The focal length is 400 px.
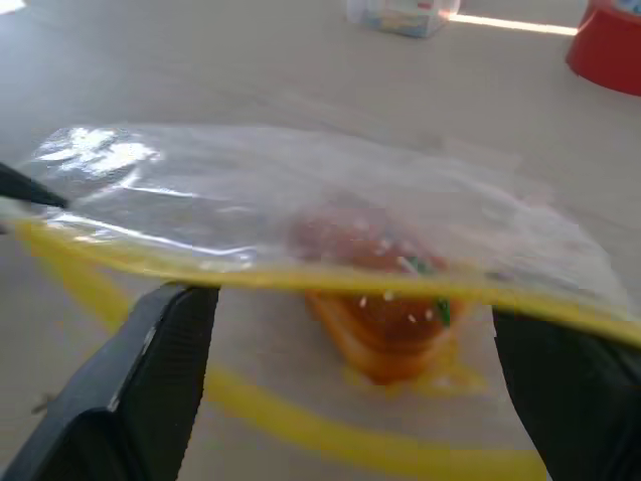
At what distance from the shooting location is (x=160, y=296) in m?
0.074

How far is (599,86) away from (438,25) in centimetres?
15.1

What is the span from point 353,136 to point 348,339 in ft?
0.516

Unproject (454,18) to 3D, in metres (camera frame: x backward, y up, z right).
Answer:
(-0.391, 0.221, 0.134)

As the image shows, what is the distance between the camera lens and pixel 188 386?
7.5 cm

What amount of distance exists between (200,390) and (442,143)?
20.8cm

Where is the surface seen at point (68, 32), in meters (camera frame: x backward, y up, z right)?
(-0.394, 0.212, -0.257)

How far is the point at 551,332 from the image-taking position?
7.3 cm

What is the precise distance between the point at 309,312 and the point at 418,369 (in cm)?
4.4

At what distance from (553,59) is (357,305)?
32.3 centimetres

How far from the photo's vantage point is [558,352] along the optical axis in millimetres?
71

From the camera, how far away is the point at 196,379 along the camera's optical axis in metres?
0.078

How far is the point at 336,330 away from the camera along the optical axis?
12.6 cm

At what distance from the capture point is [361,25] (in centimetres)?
38.2

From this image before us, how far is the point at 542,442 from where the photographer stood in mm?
75

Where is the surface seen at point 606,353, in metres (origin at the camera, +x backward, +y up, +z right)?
(-0.064, -0.018, 0.046)

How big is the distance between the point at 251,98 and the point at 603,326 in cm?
27.1

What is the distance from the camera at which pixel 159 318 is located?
6.8cm
